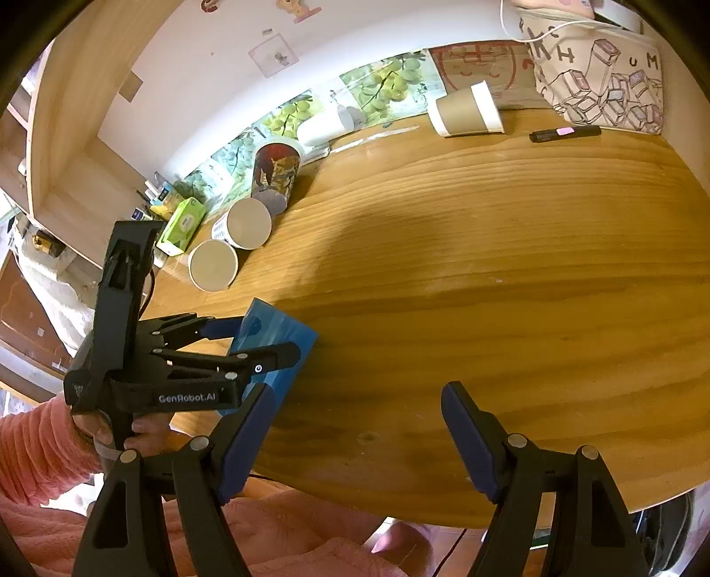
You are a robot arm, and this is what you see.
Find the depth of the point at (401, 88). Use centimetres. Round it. In camera coordinates, the point at (401, 88) has a depth of 34 centimetres.
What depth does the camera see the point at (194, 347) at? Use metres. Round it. The depth of the point at (194, 347) is 0.34 metres.
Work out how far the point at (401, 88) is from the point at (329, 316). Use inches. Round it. The straight-line distance between the point at (401, 88) and the point at (329, 316) is 16 inches.
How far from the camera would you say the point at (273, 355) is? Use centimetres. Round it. Measured from the camera, the point at (273, 355) is 18 centimetres away.
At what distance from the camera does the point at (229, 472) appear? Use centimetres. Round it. Along the camera's viewing axis, the point at (229, 472) is 6 centimetres out.
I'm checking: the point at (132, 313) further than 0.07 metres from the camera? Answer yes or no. yes
